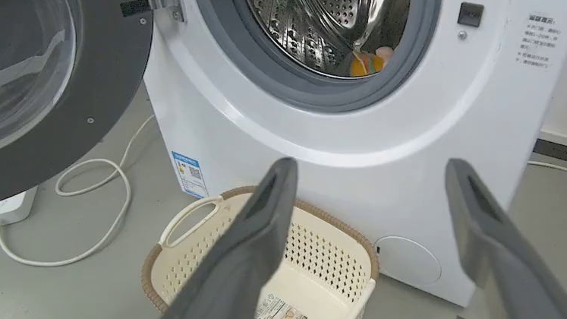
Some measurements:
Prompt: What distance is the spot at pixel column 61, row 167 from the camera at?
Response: approximately 567 millimeters

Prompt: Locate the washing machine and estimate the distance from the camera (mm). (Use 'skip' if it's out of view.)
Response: column 348, row 136, 518 millimeters

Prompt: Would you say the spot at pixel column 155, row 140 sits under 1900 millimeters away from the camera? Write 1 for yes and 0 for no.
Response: 1

